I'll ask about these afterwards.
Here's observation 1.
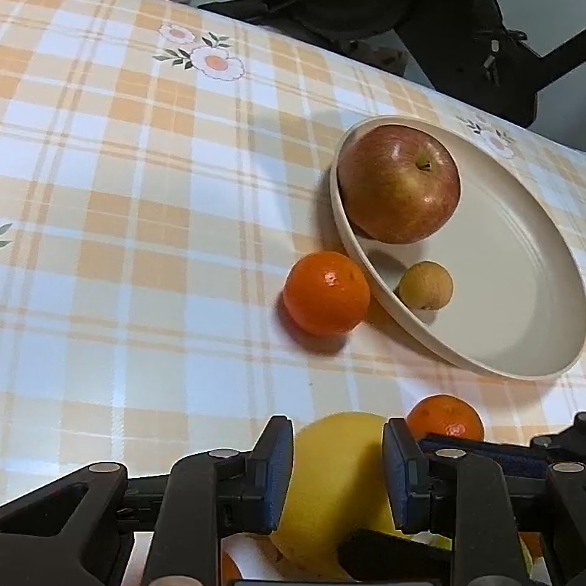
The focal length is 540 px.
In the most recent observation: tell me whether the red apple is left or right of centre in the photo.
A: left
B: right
B
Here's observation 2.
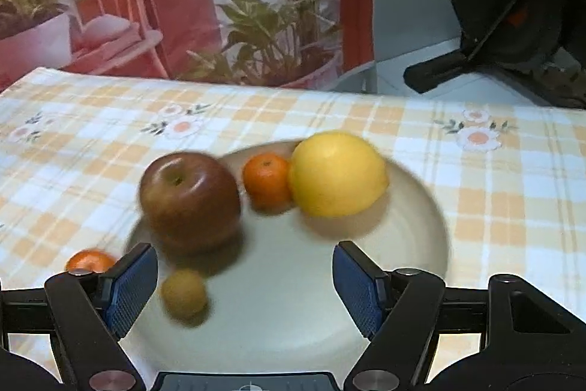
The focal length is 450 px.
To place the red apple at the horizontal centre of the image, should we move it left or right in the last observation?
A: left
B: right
B
